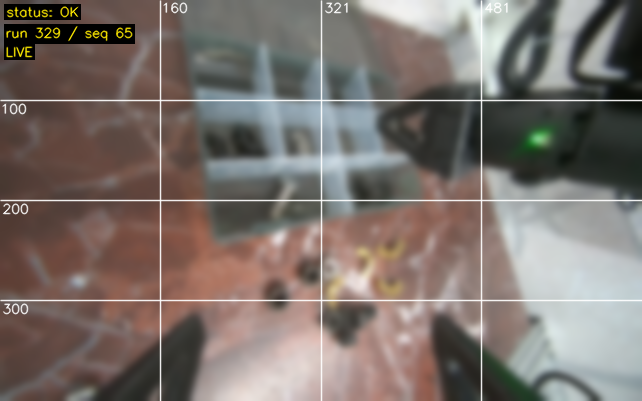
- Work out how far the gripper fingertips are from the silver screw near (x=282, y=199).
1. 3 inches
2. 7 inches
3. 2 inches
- 2. 7 inches
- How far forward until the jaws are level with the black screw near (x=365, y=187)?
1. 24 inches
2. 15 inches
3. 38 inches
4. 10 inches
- 4. 10 inches
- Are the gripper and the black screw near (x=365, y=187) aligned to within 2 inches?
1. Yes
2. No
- 2. No
